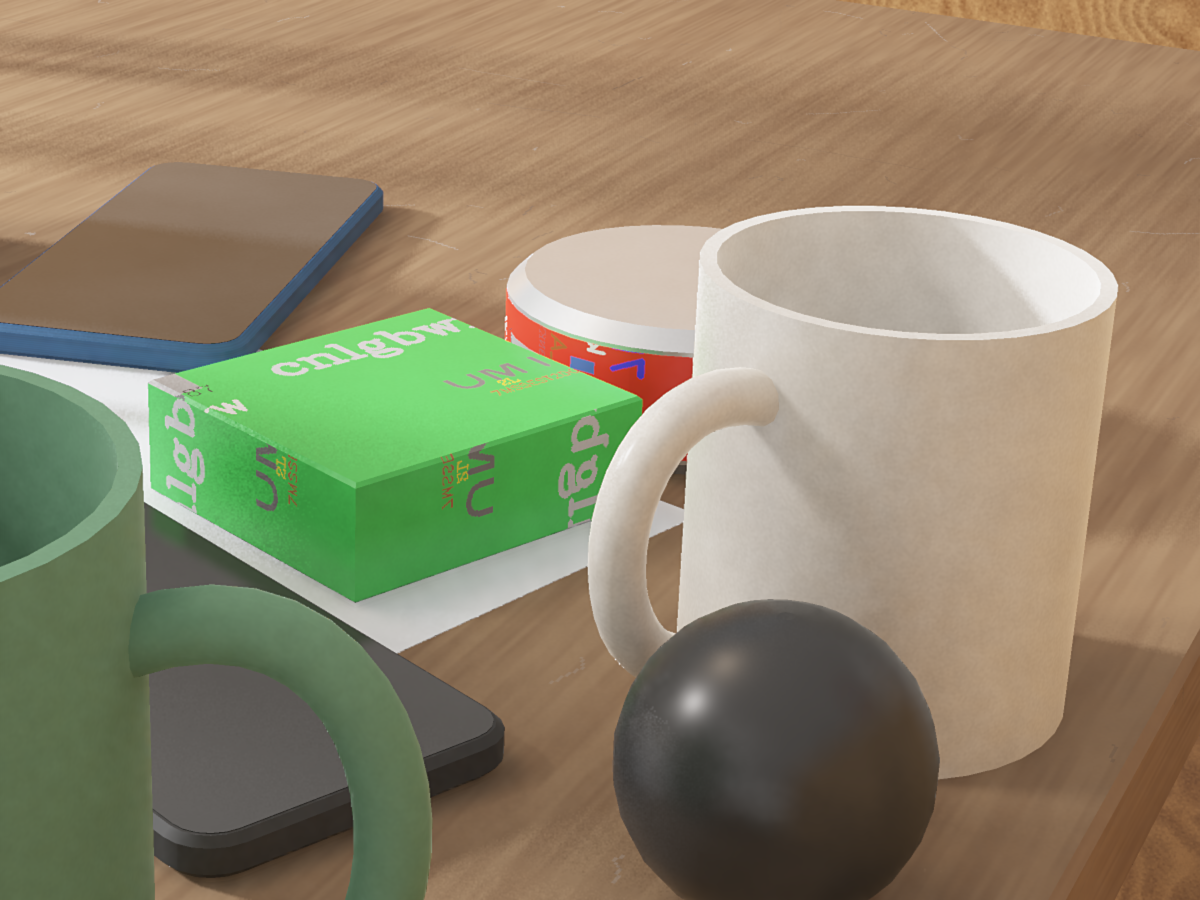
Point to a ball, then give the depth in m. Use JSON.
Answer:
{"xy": [775, 757], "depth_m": 0.380}

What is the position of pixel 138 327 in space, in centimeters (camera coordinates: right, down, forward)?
(-11.4, -3.0, 62.8)

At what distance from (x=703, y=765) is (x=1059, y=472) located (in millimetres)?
98

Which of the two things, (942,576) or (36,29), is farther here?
(36,29)

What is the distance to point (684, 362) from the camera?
22.20 inches

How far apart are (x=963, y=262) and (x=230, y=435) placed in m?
0.156

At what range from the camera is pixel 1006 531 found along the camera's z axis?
439 millimetres

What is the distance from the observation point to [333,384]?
54.8 cm

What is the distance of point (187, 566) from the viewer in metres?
0.503

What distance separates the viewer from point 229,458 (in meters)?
0.530

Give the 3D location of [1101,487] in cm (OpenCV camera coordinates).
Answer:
(11.5, 0.9, 58.2)

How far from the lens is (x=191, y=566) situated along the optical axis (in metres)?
0.503

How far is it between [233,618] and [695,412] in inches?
5.18

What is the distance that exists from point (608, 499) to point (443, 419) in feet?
0.389

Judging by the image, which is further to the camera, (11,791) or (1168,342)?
(1168,342)

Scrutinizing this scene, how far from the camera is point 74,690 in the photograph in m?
0.297

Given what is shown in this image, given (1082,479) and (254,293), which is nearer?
(1082,479)

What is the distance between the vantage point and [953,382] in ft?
1.394

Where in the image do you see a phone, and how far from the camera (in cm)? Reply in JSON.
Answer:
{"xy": [184, 267], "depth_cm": 67.2}
